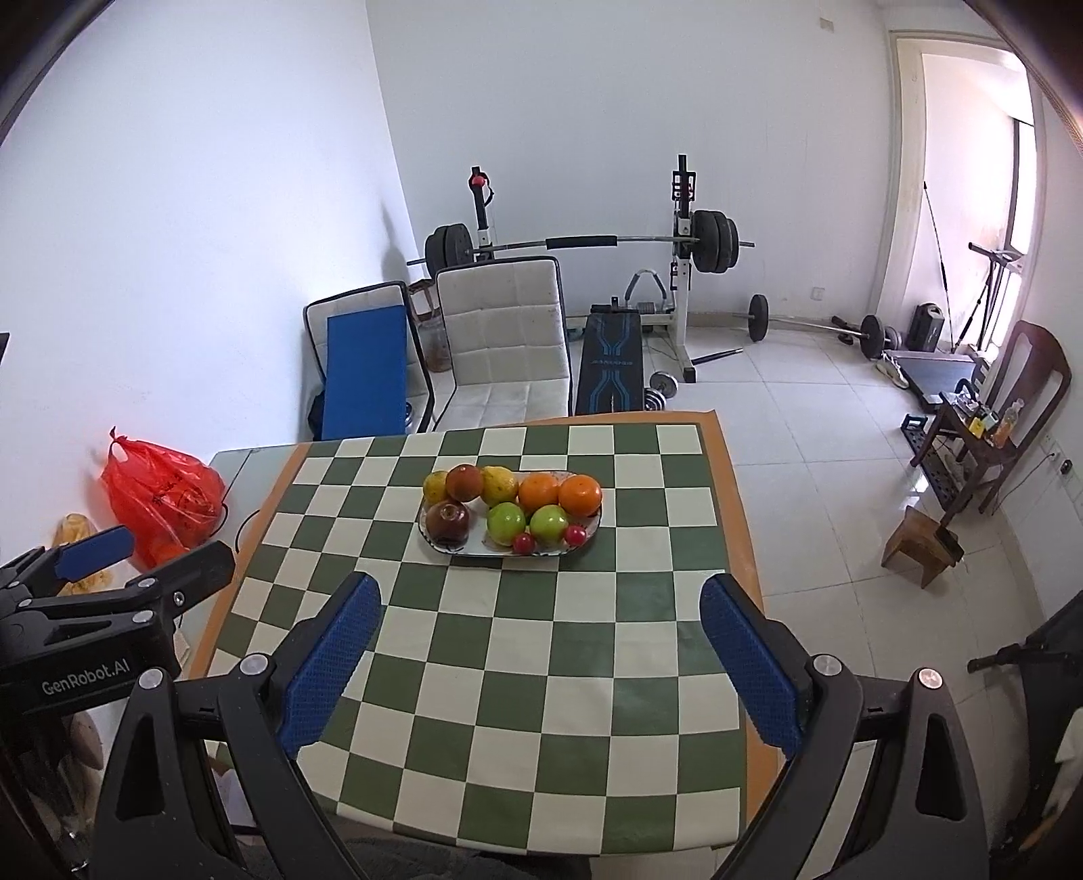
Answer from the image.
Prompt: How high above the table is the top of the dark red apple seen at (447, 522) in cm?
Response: 6.6

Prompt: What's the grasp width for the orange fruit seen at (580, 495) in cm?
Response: 6.1

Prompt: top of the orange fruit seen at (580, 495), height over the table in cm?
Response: 6.6

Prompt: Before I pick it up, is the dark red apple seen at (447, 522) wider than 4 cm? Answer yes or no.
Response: yes

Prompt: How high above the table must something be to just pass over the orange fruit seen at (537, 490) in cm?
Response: 5.7

